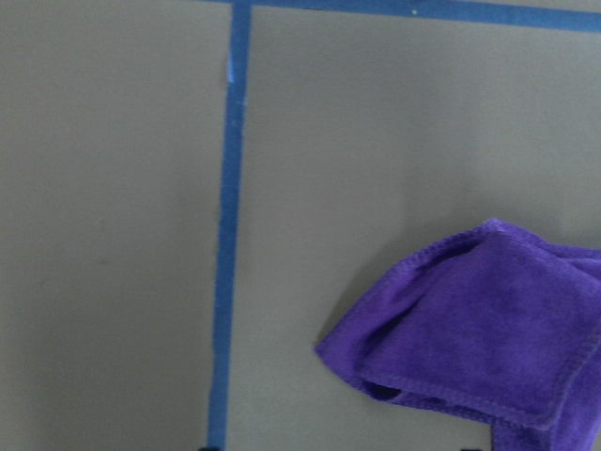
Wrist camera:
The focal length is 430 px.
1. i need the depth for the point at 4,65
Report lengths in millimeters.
215 millimeters
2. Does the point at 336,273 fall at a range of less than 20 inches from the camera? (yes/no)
yes
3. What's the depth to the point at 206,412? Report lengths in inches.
9.2 inches
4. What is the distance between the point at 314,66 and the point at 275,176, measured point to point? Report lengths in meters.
0.059 meters
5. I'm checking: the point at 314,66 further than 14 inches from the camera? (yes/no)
no
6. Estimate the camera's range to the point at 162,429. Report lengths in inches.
9.2 inches
